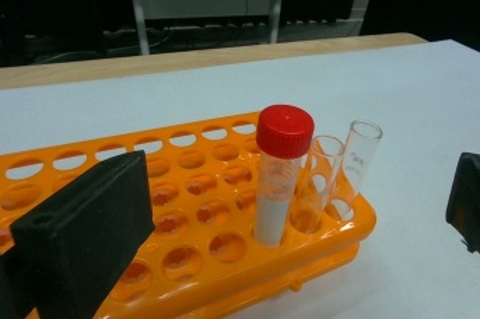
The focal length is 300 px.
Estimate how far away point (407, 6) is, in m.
1.25
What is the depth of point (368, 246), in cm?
21.6
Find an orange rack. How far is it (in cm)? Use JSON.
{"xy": [200, 273], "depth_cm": 13.8}
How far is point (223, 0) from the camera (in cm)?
166.7
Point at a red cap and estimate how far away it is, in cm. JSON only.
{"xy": [286, 122], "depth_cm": 10.9}
